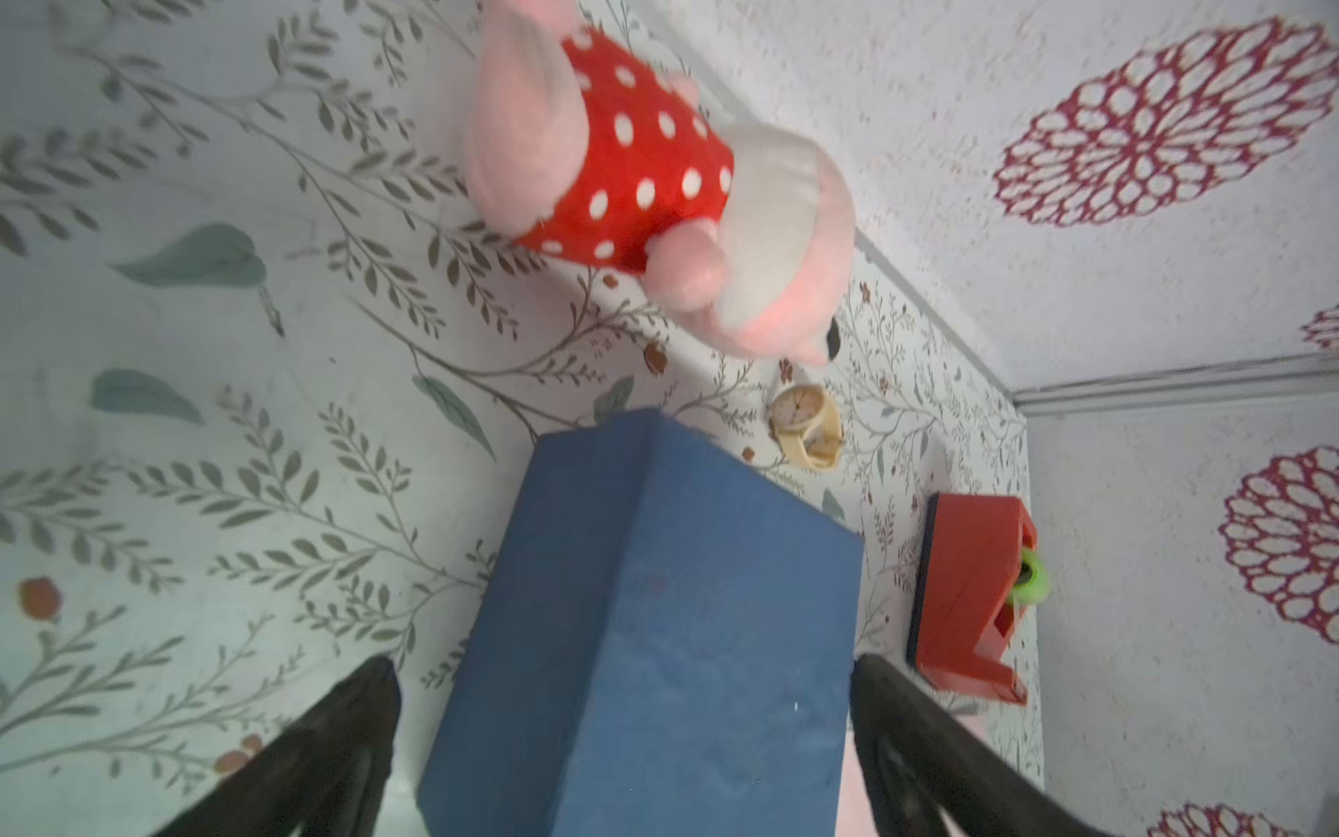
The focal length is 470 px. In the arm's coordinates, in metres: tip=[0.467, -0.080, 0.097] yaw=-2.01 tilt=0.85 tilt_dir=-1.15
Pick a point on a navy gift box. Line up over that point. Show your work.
Navy gift box: pixel (648, 707)
Going straight down, the gripper lands at: (463, 597)
Error right in the picture: about 0.025 m
Error up in the picture: about -0.018 m
Picture right, in the arm's axes = (cos(yaw), sin(yaw)) = (cos(-2.01), sin(-2.01)) = (-0.425, -0.905)
Picture up, in the arm's axes = (-sin(yaw), cos(yaw)) = (0.905, -0.425)
Move = error right * picture right + error up * picture up = 0.025 * (-0.425, -0.905) + (-0.018) * (0.905, -0.425) = (-0.027, -0.015) m
Target = tip + move = (0.467, -0.080) + (-0.027, -0.015) = (0.440, -0.095) m
Distance to move = sqrt((-0.027)^2 + (-0.015)^2) = 0.031 m
Lined up before moving (within 0.02 m)? 0.031 >= 0.02, so no
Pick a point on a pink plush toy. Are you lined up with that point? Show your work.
Pink plush toy: pixel (602, 172)
Going straight down, the gripper lands at: (463, 597)
Error right in the picture: about 0.016 m
Error up in the picture: about 0.130 m
Picture right, in the arm's axes = (cos(yaw), sin(yaw)) = (cos(-2.01), sin(-2.01)) = (-0.425, -0.905)
Picture up, in the arm's axes = (-sin(yaw), cos(yaw)) = (0.905, -0.425)
Move = error right * picture right + error up * picture up = 0.016 * (-0.425, -0.905) + 0.130 * (0.905, -0.425) = (0.111, -0.070) m
Target = tip + move = (0.467, -0.080) + (0.111, -0.070) = (0.578, -0.150) m
Distance to move = sqrt(0.111^2 + (-0.070)^2) = 0.131 m
Lined up (within 0.02 m)? 0.131 >= 0.02, so no
